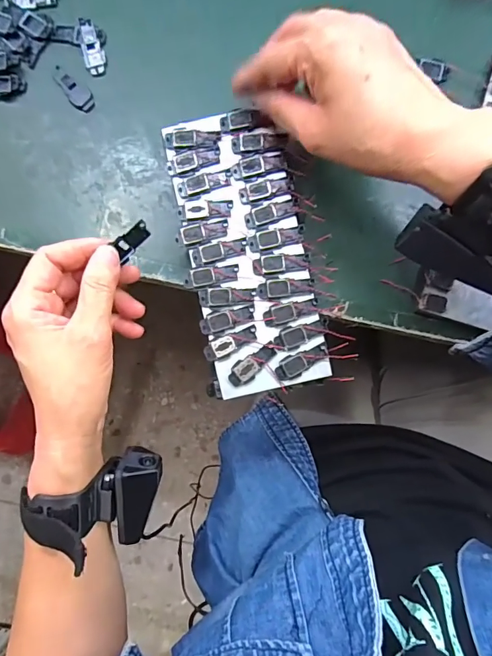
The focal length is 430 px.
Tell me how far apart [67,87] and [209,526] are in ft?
1.353

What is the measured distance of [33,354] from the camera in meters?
0.254

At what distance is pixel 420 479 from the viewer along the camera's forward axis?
40.3cm

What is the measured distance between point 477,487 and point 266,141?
34.3 cm

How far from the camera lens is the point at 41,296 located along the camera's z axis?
262 mm

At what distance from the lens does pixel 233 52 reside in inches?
14.11

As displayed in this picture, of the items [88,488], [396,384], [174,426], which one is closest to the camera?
[88,488]

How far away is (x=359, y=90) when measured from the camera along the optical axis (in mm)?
247

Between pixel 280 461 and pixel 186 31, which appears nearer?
pixel 186 31

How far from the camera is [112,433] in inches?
39.65

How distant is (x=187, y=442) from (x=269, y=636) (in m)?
0.838

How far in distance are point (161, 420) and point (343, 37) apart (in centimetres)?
91.2

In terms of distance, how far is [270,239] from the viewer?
316 mm

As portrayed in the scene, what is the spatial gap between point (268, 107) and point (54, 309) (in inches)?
7.59

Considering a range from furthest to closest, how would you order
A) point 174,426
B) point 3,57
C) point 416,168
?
point 174,426, point 3,57, point 416,168

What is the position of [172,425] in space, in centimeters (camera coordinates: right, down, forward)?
(-17.9, 24.0, 102.9)

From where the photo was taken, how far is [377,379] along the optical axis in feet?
1.659

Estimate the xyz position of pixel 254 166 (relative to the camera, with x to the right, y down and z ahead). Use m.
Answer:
(0.006, -0.113, 0.322)

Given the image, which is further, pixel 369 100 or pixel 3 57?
pixel 3 57

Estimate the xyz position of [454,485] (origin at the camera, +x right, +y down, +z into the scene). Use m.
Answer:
(0.189, 0.144, 0.391)

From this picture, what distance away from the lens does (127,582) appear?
967mm

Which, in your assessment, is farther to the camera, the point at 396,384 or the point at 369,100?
the point at 396,384

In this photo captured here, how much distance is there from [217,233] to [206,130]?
2.98 inches
